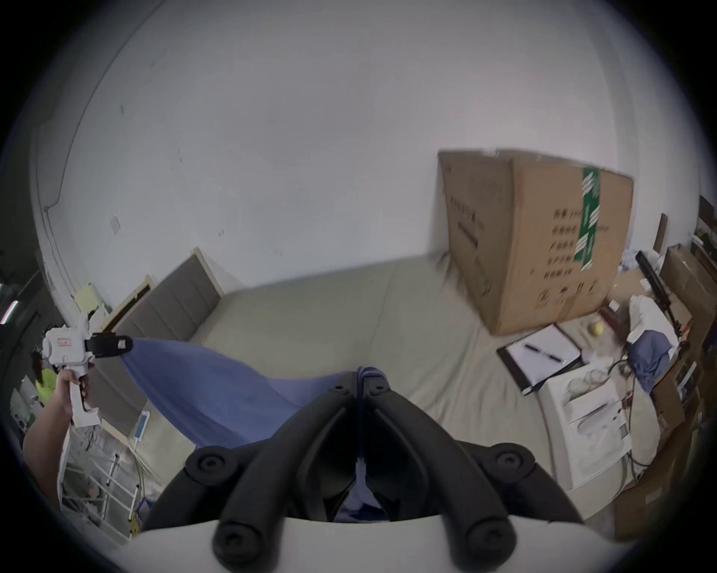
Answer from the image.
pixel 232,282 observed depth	129.8cm.
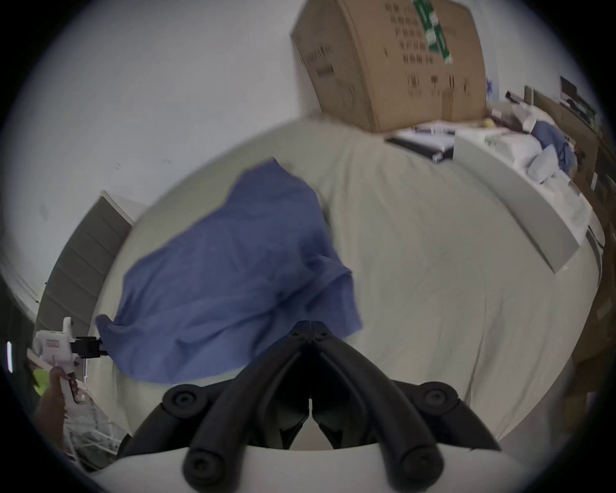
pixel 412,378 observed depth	11.1cm.
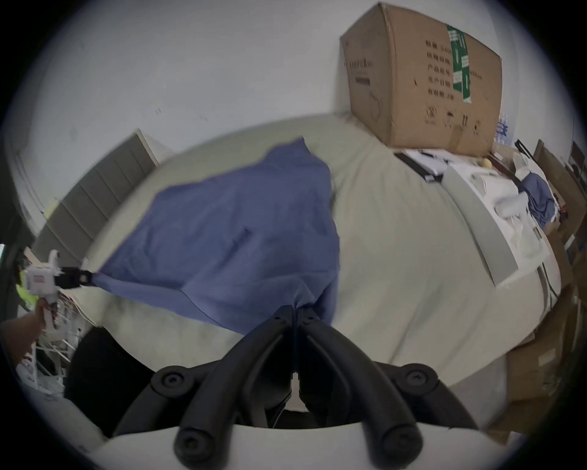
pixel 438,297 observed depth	17.4cm.
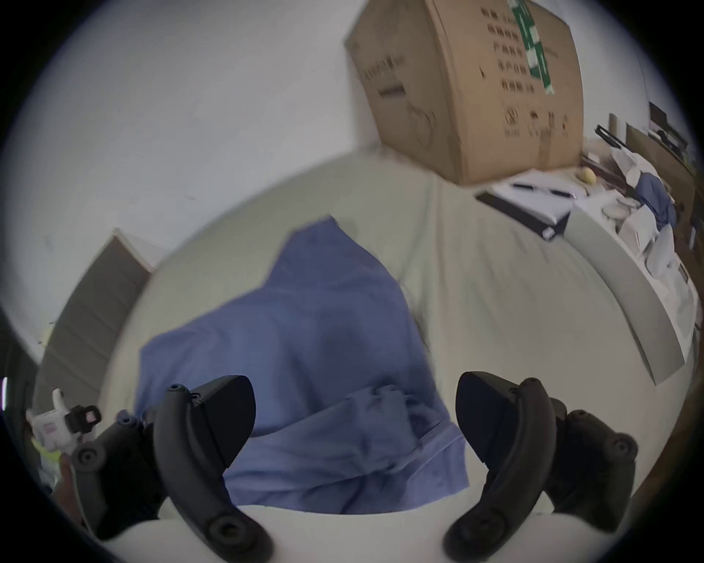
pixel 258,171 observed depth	77.6cm.
